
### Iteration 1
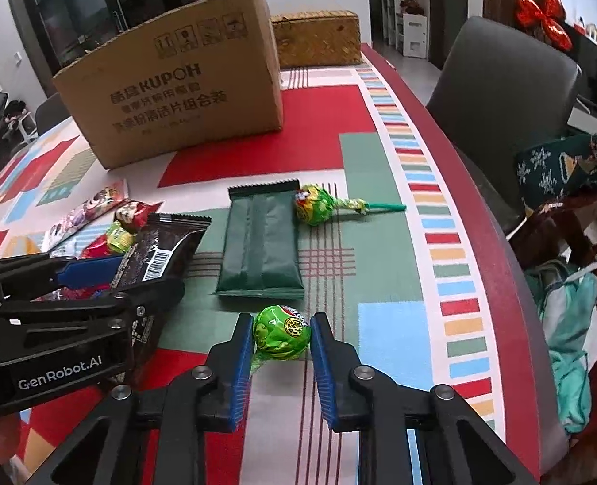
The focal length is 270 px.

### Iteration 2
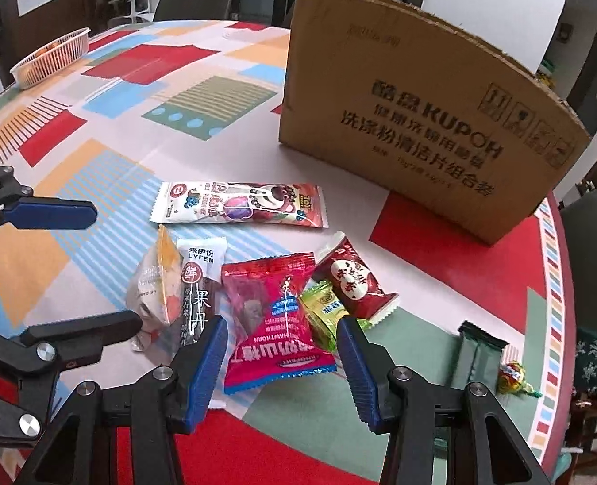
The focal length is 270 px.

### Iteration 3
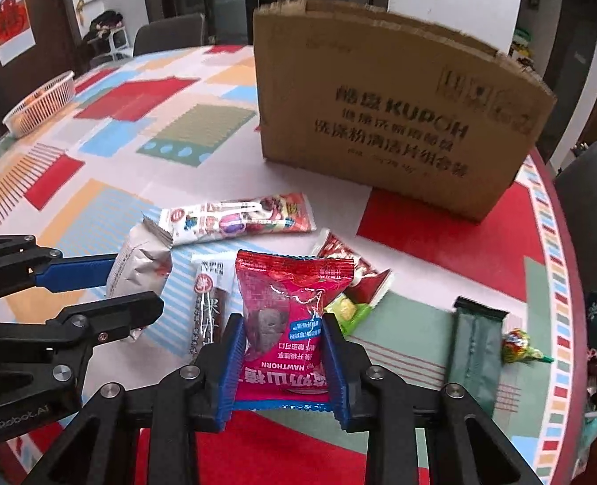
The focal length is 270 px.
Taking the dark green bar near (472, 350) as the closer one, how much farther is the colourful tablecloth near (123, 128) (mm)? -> About 177mm further away.
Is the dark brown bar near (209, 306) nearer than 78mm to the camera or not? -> No
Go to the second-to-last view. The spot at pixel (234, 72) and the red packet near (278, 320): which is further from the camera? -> The spot at pixel (234, 72) is further away.
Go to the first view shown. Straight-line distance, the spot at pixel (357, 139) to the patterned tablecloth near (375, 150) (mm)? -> About 24mm.
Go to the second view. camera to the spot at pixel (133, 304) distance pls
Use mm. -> I'd say 116mm.
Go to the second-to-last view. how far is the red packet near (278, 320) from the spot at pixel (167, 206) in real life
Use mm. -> Roughly 121mm.
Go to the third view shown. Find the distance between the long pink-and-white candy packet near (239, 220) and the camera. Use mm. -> Somewhere near 205mm.
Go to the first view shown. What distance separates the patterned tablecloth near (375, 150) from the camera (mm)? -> Its depth is about 227mm.
